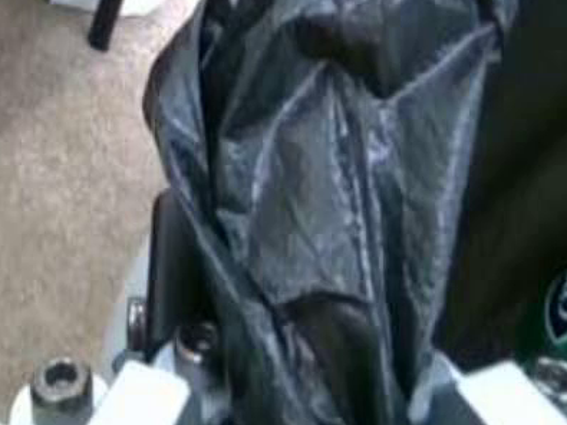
camera proximity the point at x=86, y=95 vs the point at x=33, y=203 ... the point at x=33, y=203
d(the point at x=76, y=42, the point at x=73, y=329) ... 286mm
estimated 3D distance, the point at x=86, y=95 to the point at x=33, y=233 ... 164mm
